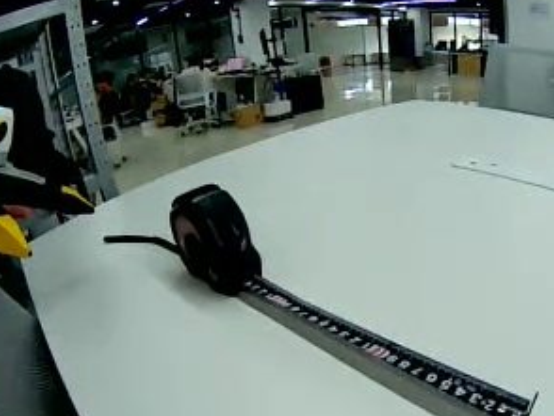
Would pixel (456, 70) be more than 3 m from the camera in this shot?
Yes.
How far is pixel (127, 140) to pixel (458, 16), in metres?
Around 5.62 m.
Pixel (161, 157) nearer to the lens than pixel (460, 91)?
Yes.
